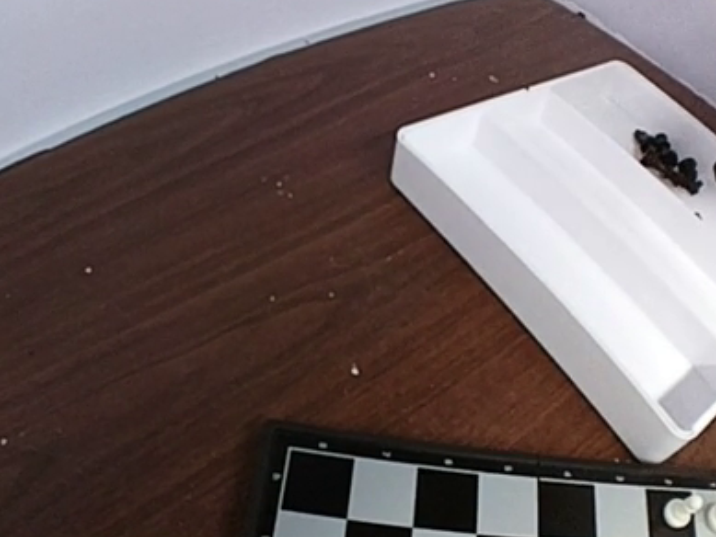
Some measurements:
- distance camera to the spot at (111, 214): 39.8 centimeters.
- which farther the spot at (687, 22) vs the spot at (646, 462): The spot at (687, 22).
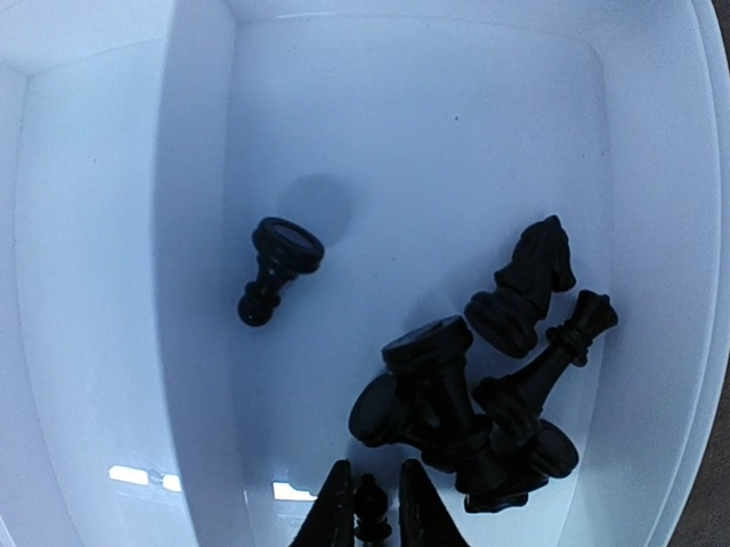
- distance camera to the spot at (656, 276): 7.0 centimeters.
